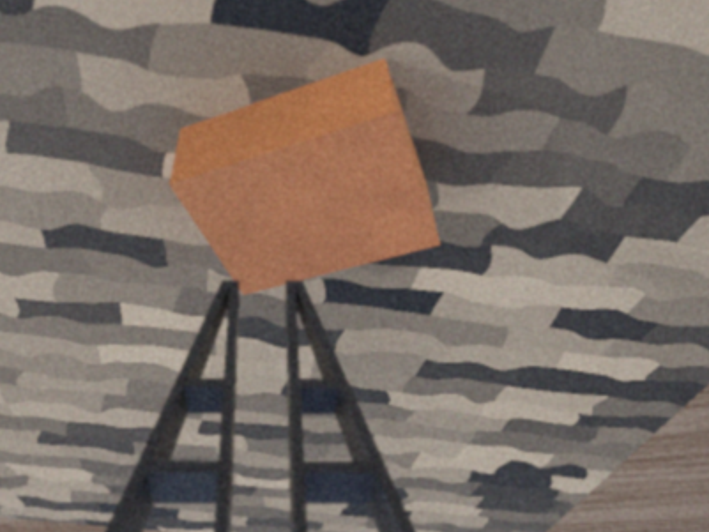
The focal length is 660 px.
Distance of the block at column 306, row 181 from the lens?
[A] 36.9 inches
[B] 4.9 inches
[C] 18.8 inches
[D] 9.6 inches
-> B
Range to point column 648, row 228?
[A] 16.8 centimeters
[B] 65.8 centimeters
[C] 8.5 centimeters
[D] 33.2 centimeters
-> A
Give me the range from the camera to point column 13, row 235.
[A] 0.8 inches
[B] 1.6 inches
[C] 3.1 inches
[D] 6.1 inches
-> D
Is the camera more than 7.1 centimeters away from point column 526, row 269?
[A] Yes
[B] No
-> A
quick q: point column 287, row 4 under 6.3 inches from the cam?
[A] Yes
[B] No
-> A
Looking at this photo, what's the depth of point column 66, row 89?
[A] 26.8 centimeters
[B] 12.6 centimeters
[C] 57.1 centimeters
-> B
